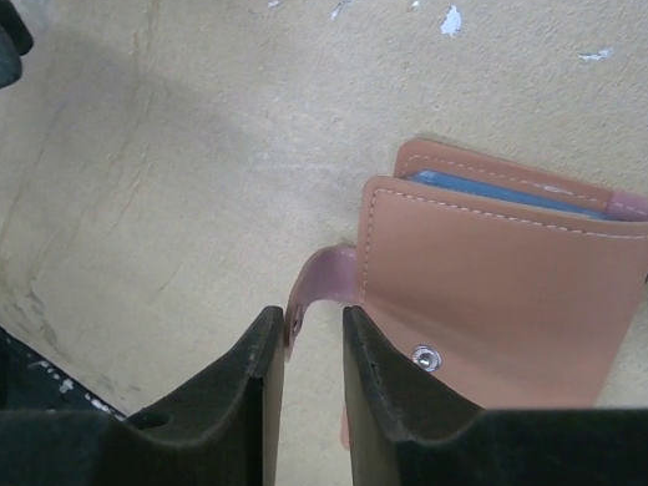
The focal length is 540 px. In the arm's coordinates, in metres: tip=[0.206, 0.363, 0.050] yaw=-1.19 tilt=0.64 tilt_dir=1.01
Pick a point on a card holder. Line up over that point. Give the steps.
Card holder: at (496, 283)
Spot straight below the gripper: (351, 274)
Offset right in the picture ~ 0.046 m
Offset up in the picture ~ 0.010 m
Picture right, in the arm's axes = (cos(yaw), sin(yaw)) = (cos(-1.19), sin(-1.19)) = (0.372, -0.928)
Picture up, in the arm's axes = (-sin(yaw), cos(yaw)) = (0.928, 0.372)
Move = offset right * picture right + offset up * picture up = 0.046 * (0.372, -0.928) + 0.010 * (0.928, 0.372) = (0.026, -0.039) m
Target = tip + move = (0.206, 0.363) + (0.026, -0.039) = (0.232, 0.324) m
Distance to move = sqrt(0.026**2 + (-0.039)**2) = 0.047 m
Lined up before the move (within 0.02 m)? 0.047 >= 0.02, so no
